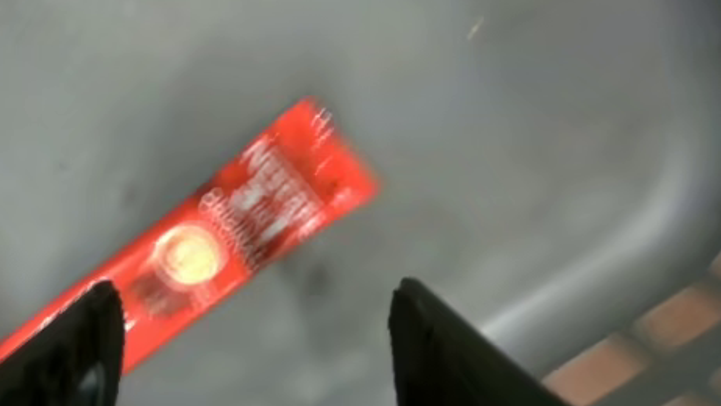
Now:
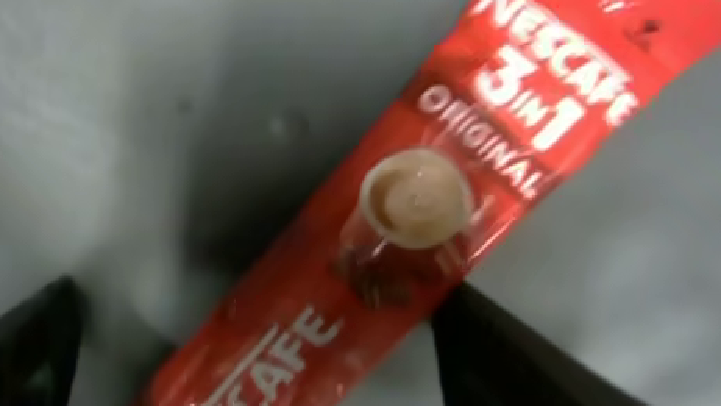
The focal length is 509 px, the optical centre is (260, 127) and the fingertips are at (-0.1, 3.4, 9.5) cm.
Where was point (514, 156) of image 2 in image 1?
[248, 241]
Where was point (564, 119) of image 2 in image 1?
[278, 225]
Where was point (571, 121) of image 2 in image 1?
[282, 227]
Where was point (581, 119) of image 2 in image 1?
[287, 227]
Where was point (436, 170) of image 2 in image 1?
[202, 240]
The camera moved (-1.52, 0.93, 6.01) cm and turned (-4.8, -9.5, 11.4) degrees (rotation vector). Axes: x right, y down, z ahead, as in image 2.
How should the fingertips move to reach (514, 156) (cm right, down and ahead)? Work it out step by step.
In image 1: (248, 241)
Lens distortion: small
With the camera's turn undone = (248, 241) rotated by (4.8, 9.5, -11.4) degrees = (351, 190)
Parallax in x = 351 − 514 = -163 px
Pixels from centre = 351 − 260 = 91 px
Depth = (focal length × move right − pixels from centre × move ahead) / parallax = (509 × (-1.52) − 91 × 6.01) / (-163) = (-773.68 − 546.91) / (-163) = -1320.59 / (-163) = 8.1 cm
Right of the camera = (x − centre x) × depth / focal length = (514 − 260) × 8.1 / 509 = 4.0 cm
Down from the camera = (y − centre y) × depth / focal length = (156 − 127) × 8.1 / 509 = 0.5 cm
Offset = (right, down, depth) − fingertips = (4.0, 0.5, 8.1) − (-0.1, 3.4, 9.5) = (4.1, -2.9, -1.4) cm
Would closing now pinch that exact spot? no
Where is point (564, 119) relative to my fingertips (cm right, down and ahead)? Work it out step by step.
In image 1: (278, 225)
Lens distortion: small
With the camera's turn undone = (278, 225) rotated by (4.8, 9.5, -11.4) degrees = (378, 169)
Parallax in x = 378 − 564 = -186 px
Pixels from centre = 378 − 260 = 118 px
Depth = (focal length × move right − pixels from centre × move ahead) / parallax = (509 × (-1.52) − 118 × 6.01) / (-186) = (-773.68 − 709.18) / (-186) = -1482.86 / (-186) = 8.0 cm
Right of the camera = (x − centre x) × depth / focal length = (564 − 260) × 8.0 / 509 = 4.8 cm
Down from the camera = (y − centre y) × depth / focal length = (119 − 127) × 8.0 / 509 = -0.1 cm
Offset = (right, down, depth) − fingertips = (4.8, -0.1, 8.0) − (-0.1, 3.4, 9.5) = (4.9, -3.5, -1.5) cm
Would closing now pinch that exact spot? no
